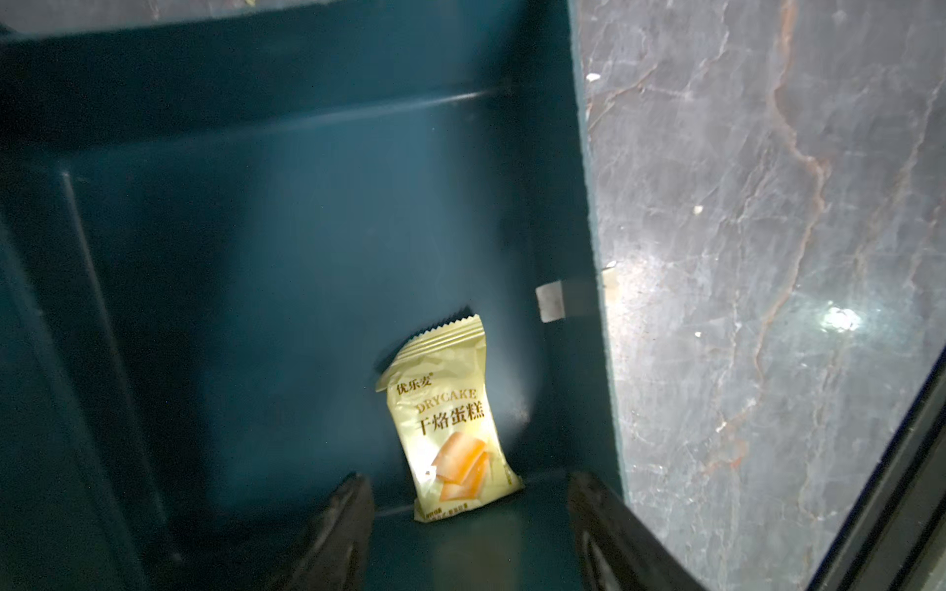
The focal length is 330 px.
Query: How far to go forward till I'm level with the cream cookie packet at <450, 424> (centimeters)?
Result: 5.0 centimeters
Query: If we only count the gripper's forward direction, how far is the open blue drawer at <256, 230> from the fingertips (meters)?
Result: 0.082 meters
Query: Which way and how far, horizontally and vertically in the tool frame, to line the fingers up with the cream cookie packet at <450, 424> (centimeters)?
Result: left: 0.9 centimeters; down: 2.9 centimeters
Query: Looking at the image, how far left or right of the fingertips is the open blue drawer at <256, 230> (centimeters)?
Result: left: 9.5 centimeters
